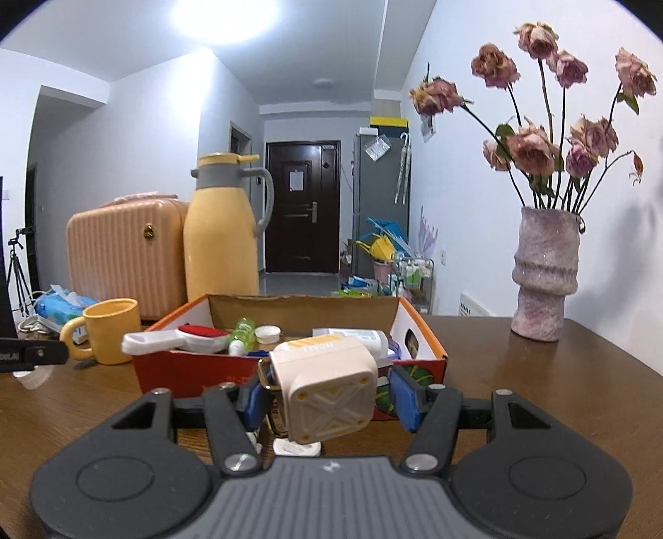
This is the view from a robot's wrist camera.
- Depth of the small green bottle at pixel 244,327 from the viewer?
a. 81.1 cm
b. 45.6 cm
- b
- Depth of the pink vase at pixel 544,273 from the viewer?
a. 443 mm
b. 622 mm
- a
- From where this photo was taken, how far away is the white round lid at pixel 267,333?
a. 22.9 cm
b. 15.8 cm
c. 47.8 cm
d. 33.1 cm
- c
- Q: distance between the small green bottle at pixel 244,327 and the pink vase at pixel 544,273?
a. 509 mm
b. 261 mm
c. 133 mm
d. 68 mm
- a
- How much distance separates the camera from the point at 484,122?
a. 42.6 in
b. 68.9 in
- a
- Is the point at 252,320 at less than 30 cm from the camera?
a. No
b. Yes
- a
